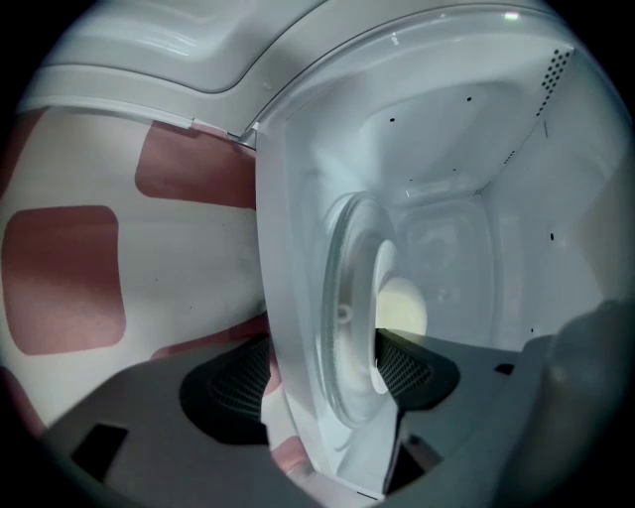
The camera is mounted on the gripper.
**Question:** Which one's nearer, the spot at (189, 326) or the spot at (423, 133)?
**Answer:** the spot at (189, 326)

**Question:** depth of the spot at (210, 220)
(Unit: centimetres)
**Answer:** 7.8 cm

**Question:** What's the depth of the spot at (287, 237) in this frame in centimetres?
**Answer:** 6.9 cm

